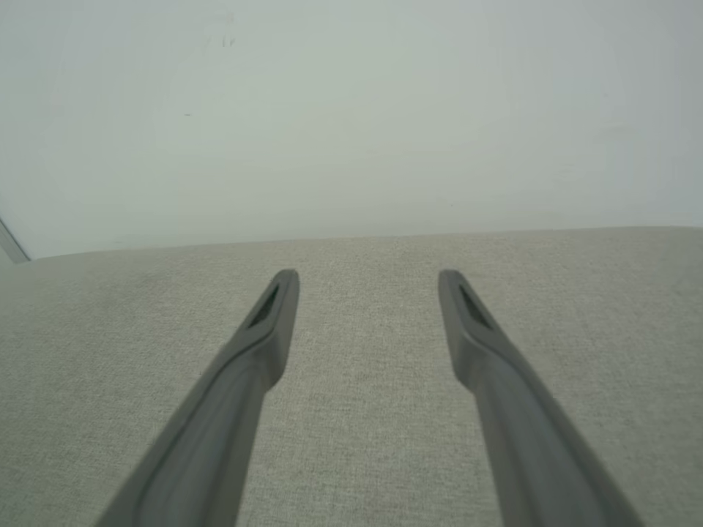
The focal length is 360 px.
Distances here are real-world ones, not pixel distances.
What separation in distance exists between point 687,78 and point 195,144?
73.0 cm

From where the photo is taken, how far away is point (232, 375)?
0.075 meters

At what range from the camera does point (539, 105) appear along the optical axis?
48.4cm

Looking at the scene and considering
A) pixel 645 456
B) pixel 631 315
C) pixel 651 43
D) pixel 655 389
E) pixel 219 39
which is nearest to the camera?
pixel 645 456

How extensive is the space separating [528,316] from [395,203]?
13.76 inches

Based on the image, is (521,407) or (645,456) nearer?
(521,407)

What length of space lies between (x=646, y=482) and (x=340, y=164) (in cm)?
51.9

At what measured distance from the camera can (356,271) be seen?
38.3 centimetres

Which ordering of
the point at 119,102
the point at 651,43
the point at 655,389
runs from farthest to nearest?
the point at 119,102 > the point at 651,43 > the point at 655,389

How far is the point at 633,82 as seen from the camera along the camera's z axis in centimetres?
44.9

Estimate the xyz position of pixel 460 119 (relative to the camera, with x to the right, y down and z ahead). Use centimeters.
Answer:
(15.8, -21.1, 51.3)

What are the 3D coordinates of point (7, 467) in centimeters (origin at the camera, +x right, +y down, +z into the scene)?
(-24.3, 14.4, 24.6)

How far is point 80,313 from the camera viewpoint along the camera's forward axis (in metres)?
0.394

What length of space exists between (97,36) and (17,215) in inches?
18.58

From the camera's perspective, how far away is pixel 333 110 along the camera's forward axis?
0.538 m

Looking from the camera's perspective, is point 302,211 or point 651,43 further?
point 302,211

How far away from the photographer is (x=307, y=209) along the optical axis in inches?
24.97

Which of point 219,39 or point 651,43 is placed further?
point 219,39

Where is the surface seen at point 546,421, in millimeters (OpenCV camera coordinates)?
(34, 28, 62)

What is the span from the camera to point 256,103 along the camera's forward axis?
553 mm

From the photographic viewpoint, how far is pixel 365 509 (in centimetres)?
19.2

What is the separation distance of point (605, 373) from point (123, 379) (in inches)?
14.44

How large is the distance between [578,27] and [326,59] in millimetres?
332
